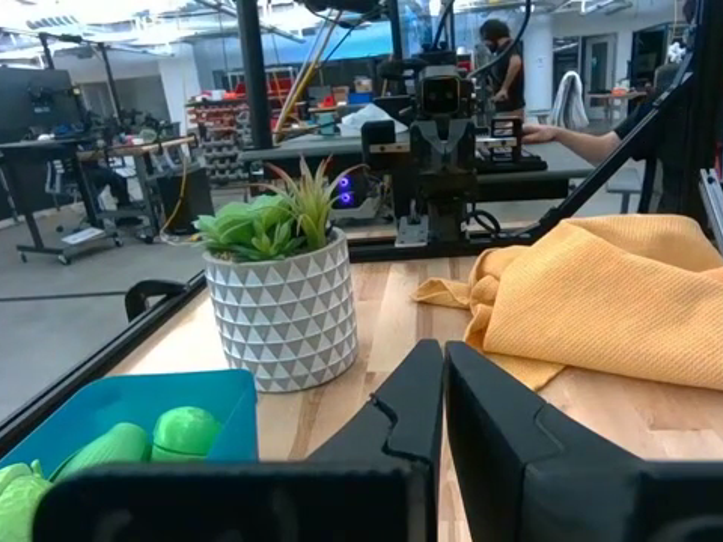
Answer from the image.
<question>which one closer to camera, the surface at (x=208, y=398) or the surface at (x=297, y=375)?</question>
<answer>the surface at (x=208, y=398)</answer>
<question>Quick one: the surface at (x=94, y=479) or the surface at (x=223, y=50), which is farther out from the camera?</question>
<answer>the surface at (x=223, y=50)</answer>
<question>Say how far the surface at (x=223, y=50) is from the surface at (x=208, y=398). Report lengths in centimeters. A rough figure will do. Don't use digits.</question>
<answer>four hundred seventy-four centimetres</answer>
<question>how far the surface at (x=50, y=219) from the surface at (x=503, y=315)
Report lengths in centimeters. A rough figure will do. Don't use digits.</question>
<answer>four hundred seventy-nine centimetres</answer>
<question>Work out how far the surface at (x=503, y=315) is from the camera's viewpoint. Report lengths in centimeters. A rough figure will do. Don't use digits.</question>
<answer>forty-two centimetres</answer>
